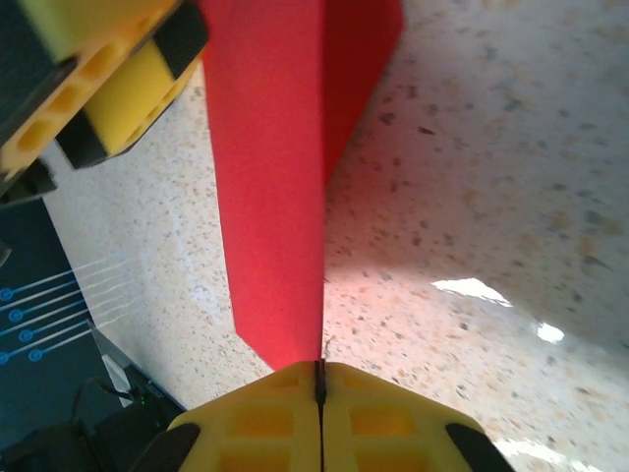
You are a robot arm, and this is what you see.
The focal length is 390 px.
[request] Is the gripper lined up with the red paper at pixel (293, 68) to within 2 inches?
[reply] No
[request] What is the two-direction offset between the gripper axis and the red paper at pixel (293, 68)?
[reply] Left by 0.3 inches, up by 2.7 inches
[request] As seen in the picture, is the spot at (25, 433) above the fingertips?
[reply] No
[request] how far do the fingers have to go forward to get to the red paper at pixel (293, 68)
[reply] 2.2 inches
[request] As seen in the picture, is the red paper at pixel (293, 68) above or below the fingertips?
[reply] Above
